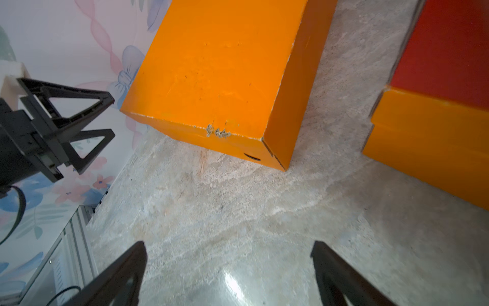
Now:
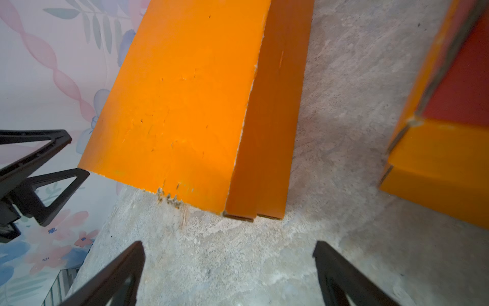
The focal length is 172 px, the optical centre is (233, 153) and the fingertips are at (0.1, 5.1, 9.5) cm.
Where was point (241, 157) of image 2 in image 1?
[276, 106]
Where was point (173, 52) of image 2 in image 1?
[216, 22]
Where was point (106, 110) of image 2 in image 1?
[146, 65]
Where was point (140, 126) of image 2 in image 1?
[185, 81]
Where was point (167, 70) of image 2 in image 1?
[211, 37]
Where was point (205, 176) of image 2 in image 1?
[248, 116]
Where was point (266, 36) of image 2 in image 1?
[302, 22]
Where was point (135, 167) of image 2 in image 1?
[184, 112]
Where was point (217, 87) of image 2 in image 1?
[259, 57]
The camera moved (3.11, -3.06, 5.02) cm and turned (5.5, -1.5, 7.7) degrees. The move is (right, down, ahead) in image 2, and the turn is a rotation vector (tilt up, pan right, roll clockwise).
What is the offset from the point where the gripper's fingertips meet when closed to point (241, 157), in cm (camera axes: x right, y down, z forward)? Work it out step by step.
Match in image 1: (276, 106)
Lens distortion: small, but non-square pixels can throw off triangulation
Depth by eye: about 10.6 cm
Right of the camera = (x - centre x) * depth / focal length = (241 - 233) * 10.6 / 172 = 0.5 cm
Down from the camera = (y - centre y) * depth / focal length = (157 - 153) * 10.6 / 172 = 0.2 cm
From the fingertips = (right, down, depth) - fingertips = (0.5, 0.2, 10.6) - (0.1, 5.1, 9.5) = (0.4, -4.9, 1.1) cm
Is that point where the fingertips would close? no
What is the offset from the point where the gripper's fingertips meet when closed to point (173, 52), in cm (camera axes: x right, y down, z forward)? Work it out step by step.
Match in image 1: (216, 22)
Lens distortion: small
Corrected for the turn = (216, 22) rotated by (-5.5, 1.5, -7.7) degrees = (206, 50)
Disparity in x = 206 - 173 = 33 px
Pixels from centre = 206 - 233 = -27 px
Depth = (focal length * move right - pixels from centre * move ahead) / disparity = (172 * 3.11 - (-27) * 5.02) / 33 = (534.92 - (-135.54)) / 33 = 670.46 / 33 = 20.3 cm
Right of the camera: about -7.2 cm
Down from the camera: about -11.2 cm
From the fingertips = (right, down, depth) - fingertips = (-7.2, -11.2, 20.3) - (0.1, 5.1, 9.5) = (-7.3, -16.3, 10.8) cm
Is that point where the fingertips would close? no
